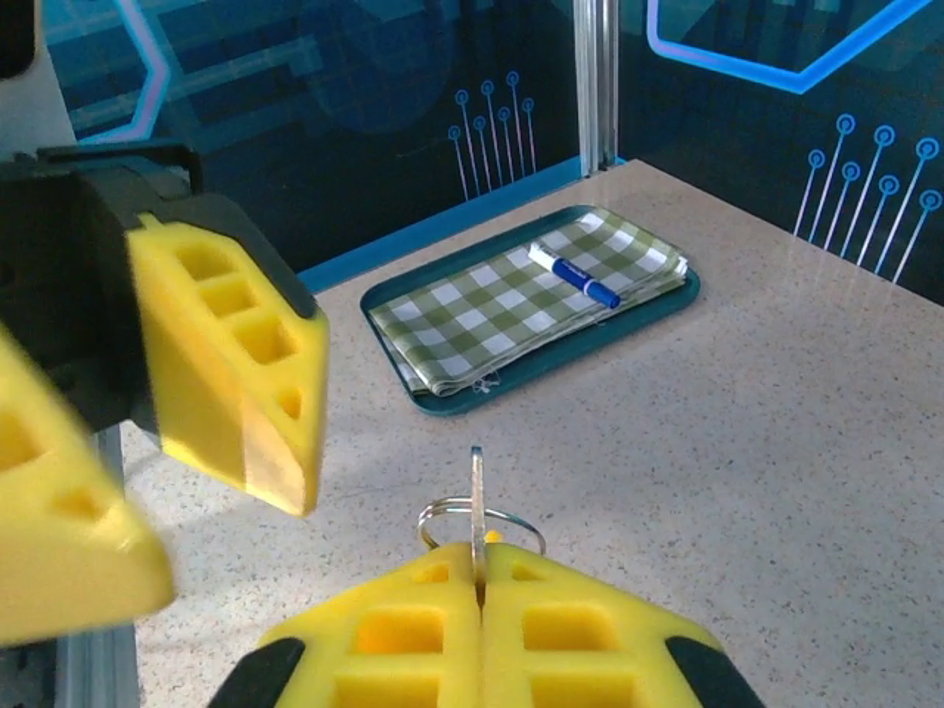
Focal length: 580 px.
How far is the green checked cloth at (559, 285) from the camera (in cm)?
60.8
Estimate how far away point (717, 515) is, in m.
0.40
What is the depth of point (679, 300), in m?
0.56
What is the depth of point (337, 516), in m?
0.45
